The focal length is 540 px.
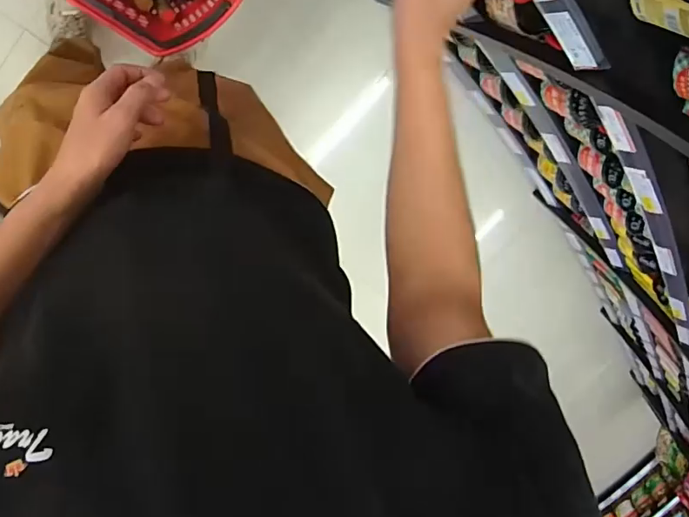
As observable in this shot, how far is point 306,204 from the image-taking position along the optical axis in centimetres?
52.2

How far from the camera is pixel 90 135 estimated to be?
0.382m

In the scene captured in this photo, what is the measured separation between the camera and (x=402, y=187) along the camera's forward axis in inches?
18.05

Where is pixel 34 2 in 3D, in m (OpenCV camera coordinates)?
(-0.662, -0.585, 0.961)

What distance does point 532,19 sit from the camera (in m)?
0.729

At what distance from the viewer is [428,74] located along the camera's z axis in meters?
0.427

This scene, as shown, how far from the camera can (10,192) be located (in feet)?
1.571

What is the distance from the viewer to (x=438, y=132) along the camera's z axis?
44.0 cm

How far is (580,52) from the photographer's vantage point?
23.49 inches

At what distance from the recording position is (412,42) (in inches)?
16.42
